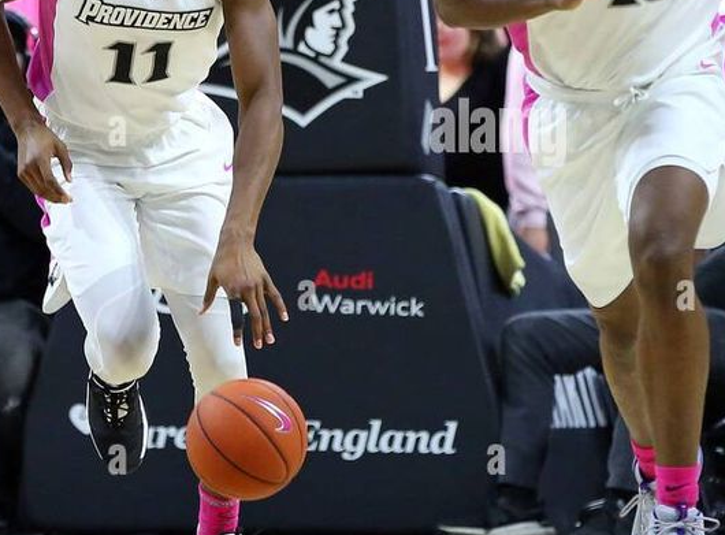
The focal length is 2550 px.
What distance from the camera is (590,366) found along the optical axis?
9008 millimetres

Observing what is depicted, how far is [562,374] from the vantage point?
8.96 meters

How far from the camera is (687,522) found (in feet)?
20.9

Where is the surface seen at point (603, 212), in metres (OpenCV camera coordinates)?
(0.64, -0.14, 6.74)

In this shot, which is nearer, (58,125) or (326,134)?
(58,125)

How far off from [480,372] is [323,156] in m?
0.96

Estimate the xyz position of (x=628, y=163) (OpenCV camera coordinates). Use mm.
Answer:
(677, -264, 6460)

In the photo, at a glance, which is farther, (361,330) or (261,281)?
(361,330)

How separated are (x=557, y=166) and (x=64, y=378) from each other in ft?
9.89

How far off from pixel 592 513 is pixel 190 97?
2494 millimetres

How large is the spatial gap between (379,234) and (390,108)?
447mm

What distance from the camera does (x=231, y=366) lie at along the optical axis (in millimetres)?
6926

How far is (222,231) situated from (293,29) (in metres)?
2.76

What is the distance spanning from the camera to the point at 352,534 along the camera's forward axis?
359 inches

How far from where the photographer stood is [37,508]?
9.40 metres

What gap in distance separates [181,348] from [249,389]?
2.76 m

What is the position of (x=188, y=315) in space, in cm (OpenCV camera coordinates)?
(-47, 13, 698)

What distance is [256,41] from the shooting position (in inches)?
265

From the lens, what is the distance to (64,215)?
23.1 ft

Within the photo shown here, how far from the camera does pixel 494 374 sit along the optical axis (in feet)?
29.6

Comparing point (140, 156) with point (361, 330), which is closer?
point (140, 156)
